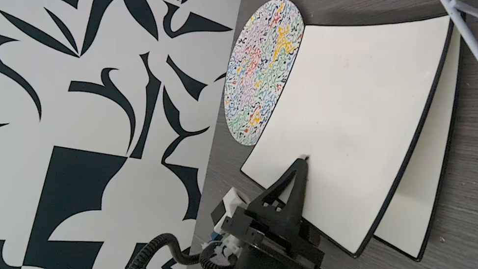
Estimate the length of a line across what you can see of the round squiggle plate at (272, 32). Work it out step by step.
True span ≈ 25.5 cm
Edges: (230, 132), (287, 0)
Span in pixels = √((287 - 230)² + (132 - 0)²) = 144 px
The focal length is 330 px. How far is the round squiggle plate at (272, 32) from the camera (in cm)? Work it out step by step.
Depth = focal length · true span / span in pixels = 330 · 25.5 / 144 = 58.4 cm
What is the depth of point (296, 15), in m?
0.540
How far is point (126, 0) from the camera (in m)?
0.685
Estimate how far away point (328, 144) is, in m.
0.376
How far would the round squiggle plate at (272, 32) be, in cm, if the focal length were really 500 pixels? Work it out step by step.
Depth = focal length · true span / span in pixels = 500 · 25.5 / 144 = 88.5 cm
